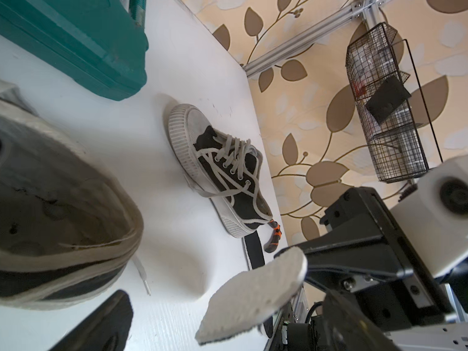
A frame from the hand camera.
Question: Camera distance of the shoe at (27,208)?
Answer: 5.2 inches

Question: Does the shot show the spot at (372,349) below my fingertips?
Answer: yes

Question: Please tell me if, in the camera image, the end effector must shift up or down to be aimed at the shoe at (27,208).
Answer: up

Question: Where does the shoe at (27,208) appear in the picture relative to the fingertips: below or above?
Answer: above

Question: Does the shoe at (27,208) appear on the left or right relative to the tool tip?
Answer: left

